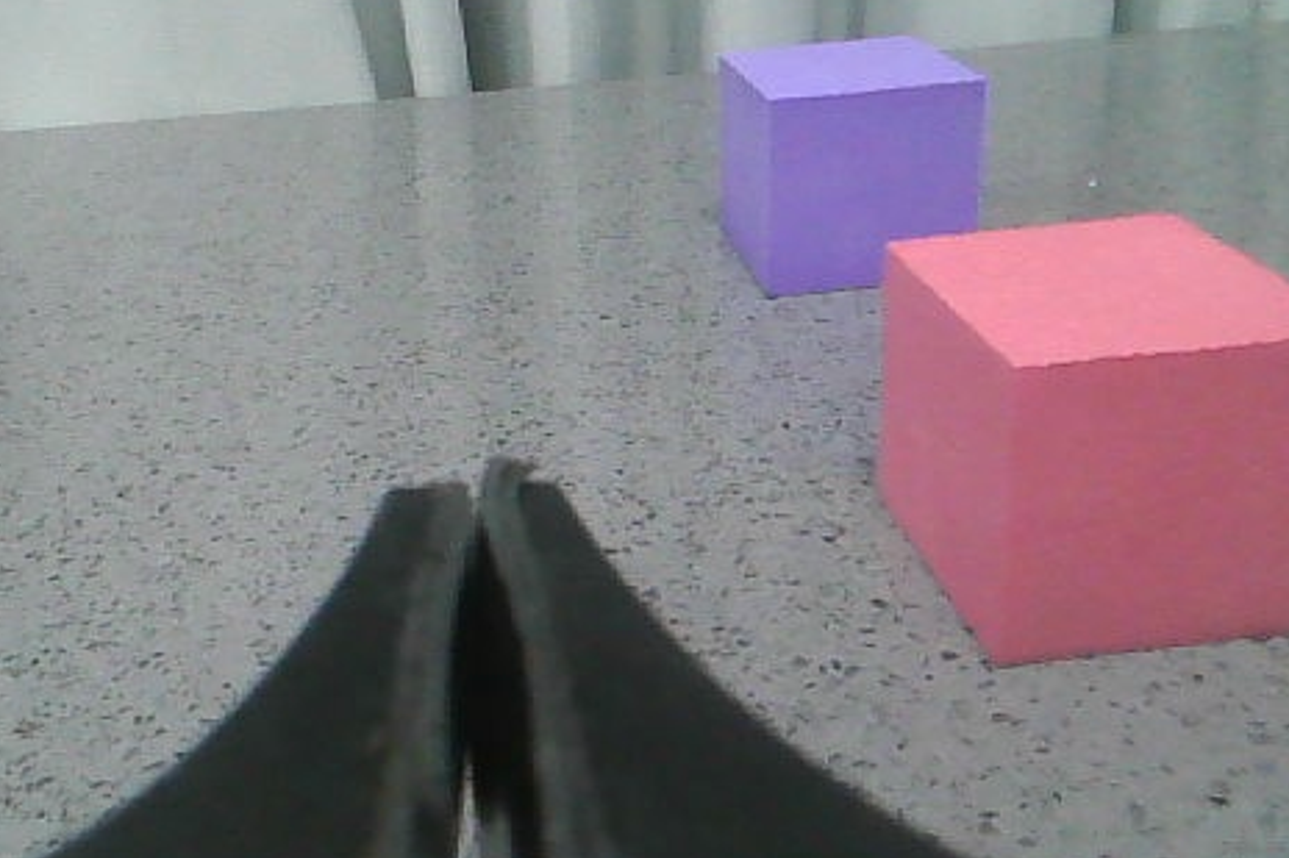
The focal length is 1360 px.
<question>From this vantage point, how far off is the pink-red cube located at (x=1112, y=434)? No need to be exact.</question>
<answer>225mm.</answer>
<question>Could you tell me the width of the purple cube located at (x=854, y=159)? No need to be exact.</question>
<answer>79mm.</answer>
<question>Please tell me the depth of the purple cube located at (x=854, y=159) as seen from the camera. No need to be exact.</question>
<answer>382mm.</answer>
<question>What distance separates the purple cube located at (x=854, y=159) from the pink-red cube located at (x=1112, y=434)? No need to be exact.</question>
<answer>166mm.</answer>
